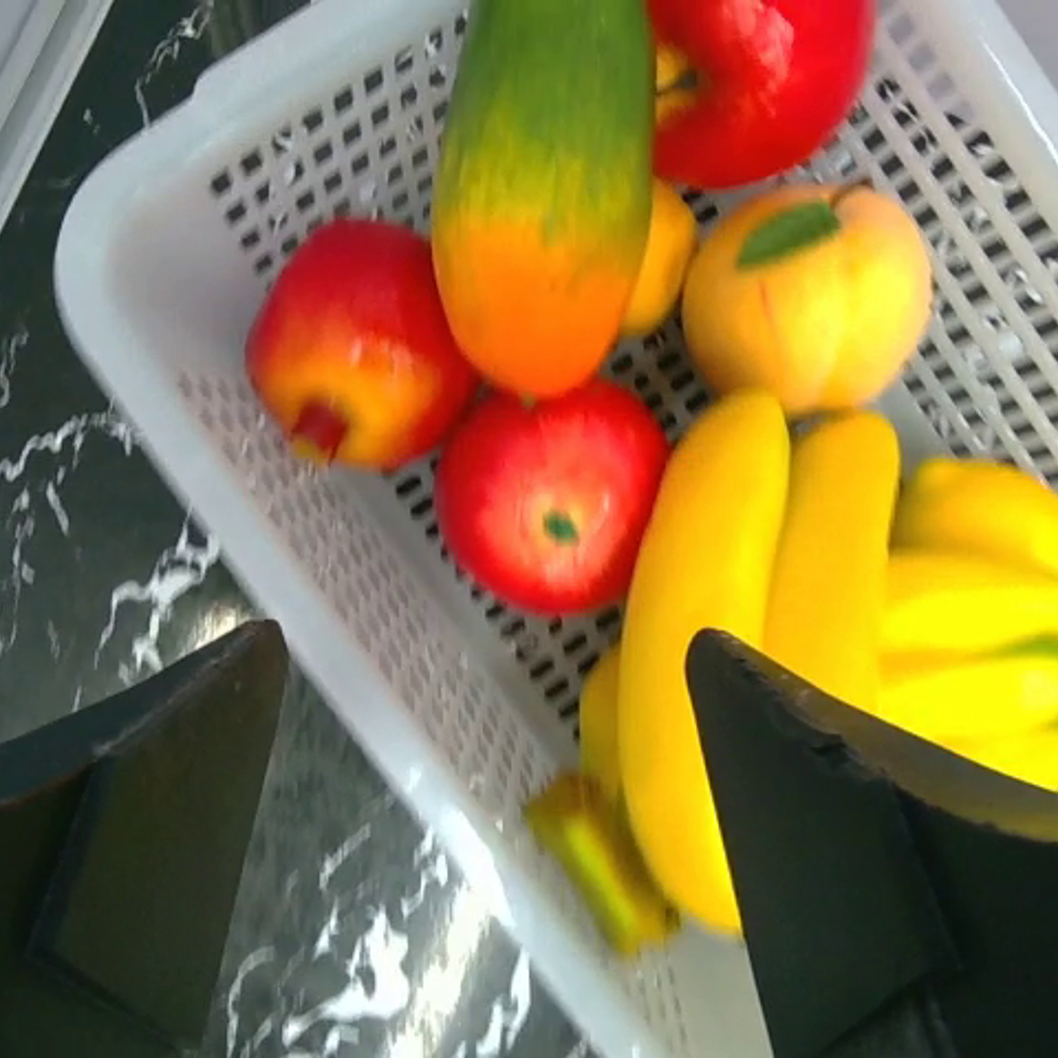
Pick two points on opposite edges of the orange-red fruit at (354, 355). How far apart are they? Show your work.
Actual size ≈ 7.2 cm
Edge pixels: (310, 234), (395, 465)
Size in the image = √((395 − 310)² + (465 − 234)²) = 246 px
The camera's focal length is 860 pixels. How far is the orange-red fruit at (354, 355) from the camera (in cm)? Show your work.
Depth = focal length × actual size / size in the image = 860 × 7.2 / 246 = 25.2 cm
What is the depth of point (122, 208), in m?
0.214
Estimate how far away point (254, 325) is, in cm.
26.2
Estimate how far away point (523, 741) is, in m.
0.304
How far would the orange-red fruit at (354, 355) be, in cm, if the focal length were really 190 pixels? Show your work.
Depth = focal length × actual size / size in the image = 190 × 7.2 / 246 = 5.6 cm
